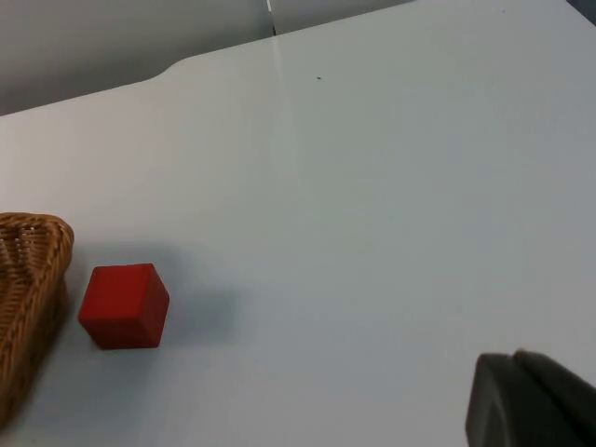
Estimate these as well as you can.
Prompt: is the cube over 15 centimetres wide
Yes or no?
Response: no

